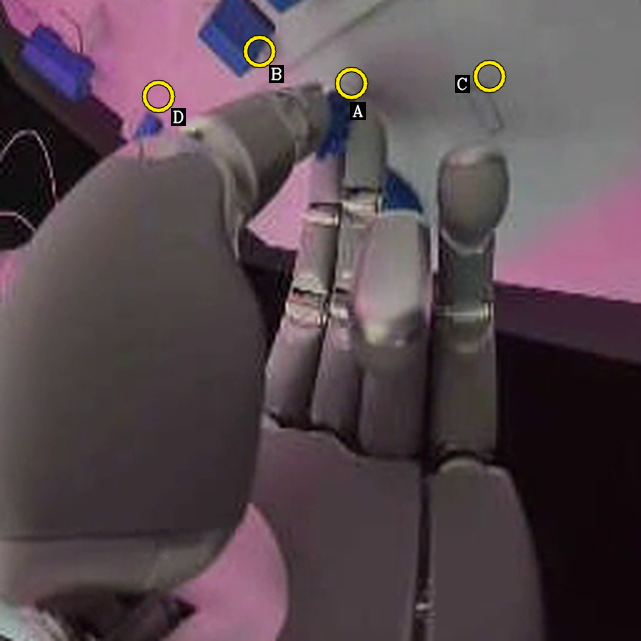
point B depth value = 98 millimetres
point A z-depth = 121 millimetres
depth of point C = 91 millimetres
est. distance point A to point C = 54 millimetres
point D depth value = 198 millimetres
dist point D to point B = 147 millimetres
